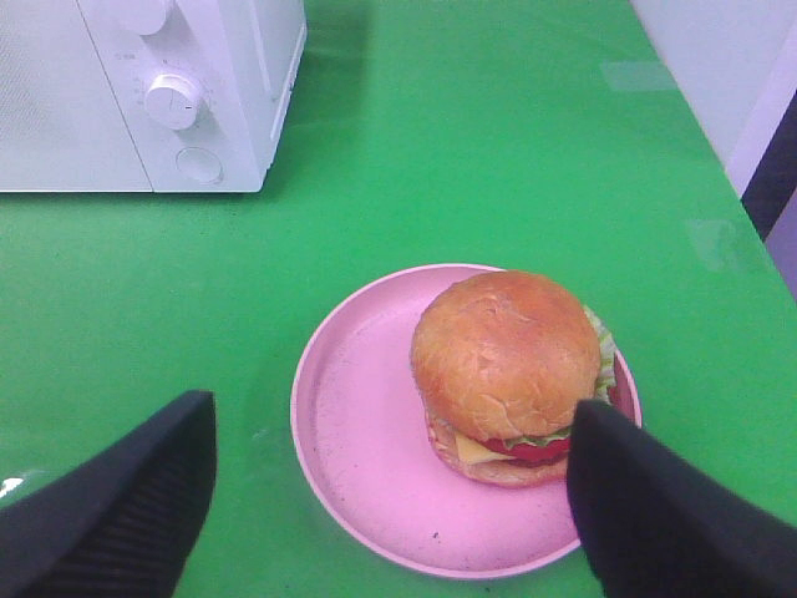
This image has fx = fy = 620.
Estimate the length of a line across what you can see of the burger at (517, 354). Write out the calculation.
Real size ≈ 11.9 cm
Opposite edges: (452, 467), (558, 284)
Size in the image = √((558 − 452)² + (467 − 284)²) = 211 px
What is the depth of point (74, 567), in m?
0.060
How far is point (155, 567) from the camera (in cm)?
8.7
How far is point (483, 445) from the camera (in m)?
0.329
